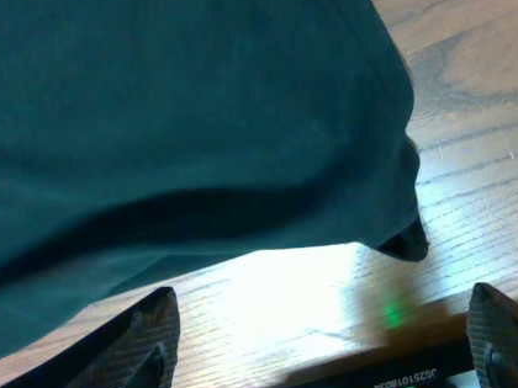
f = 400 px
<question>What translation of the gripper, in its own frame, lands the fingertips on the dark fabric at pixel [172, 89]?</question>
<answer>left: 3.0 in, up: 1.0 in, forward: 5.1 in</answer>
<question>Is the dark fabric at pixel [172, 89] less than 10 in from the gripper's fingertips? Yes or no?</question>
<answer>yes</answer>
